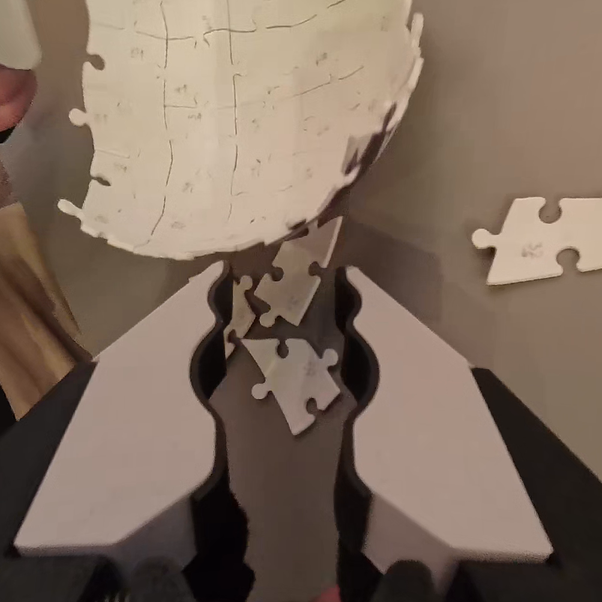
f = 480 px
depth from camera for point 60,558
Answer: 0.059 m.
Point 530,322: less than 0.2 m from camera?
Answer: Yes.
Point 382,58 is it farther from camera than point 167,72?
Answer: No.
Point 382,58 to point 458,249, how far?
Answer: 0.059 m.
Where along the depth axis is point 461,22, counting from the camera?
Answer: 0.161 m.
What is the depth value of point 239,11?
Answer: 0.162 m.
